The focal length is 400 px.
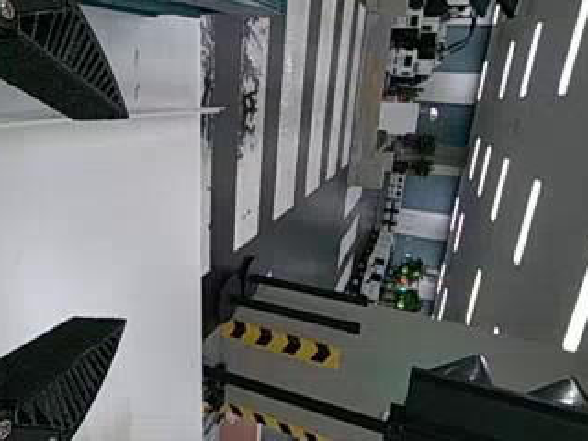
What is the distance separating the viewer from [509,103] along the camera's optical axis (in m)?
8.384

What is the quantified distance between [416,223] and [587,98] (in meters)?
9.661

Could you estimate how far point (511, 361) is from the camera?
101.69 inches

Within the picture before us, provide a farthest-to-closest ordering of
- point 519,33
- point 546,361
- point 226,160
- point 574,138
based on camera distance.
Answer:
1. point 519,33
2. point 574,138
3. point 546,361
4. point 226,160

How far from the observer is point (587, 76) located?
4.689 m

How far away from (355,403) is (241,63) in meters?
2.158

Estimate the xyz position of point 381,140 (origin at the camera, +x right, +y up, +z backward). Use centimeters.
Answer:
(192.8, 178.6, -902.8)

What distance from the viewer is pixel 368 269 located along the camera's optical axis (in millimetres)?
9832

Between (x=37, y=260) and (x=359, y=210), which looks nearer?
(x=37, y=260)

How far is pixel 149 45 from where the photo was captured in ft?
1.466

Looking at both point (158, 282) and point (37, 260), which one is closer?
point (37, 260)

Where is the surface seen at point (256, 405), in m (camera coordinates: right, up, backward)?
(-0.261, -1.268, -2.717)

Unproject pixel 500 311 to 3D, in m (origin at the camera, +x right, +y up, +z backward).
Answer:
(3.170, -1.404, -6.342)

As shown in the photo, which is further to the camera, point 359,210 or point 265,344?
point 359,210

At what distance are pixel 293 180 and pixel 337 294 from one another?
49.79 inches

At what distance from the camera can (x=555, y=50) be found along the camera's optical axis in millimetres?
6036

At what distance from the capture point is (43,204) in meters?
0.342

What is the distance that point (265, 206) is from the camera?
309.2 cm

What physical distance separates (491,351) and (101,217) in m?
2.810

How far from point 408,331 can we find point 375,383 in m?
0.534

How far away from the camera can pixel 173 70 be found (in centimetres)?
49.7

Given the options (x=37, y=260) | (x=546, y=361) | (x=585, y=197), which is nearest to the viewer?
(x=37, y=260)

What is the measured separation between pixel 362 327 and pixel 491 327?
4849mm
